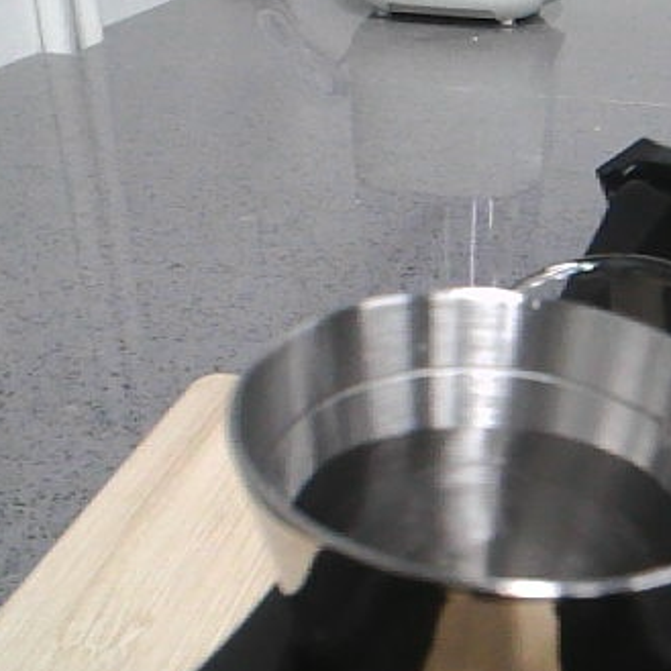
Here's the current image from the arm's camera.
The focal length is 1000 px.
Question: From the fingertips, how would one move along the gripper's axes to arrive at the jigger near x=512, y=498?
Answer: 0.004 m right, 0.019 m up, 0.005 m back.

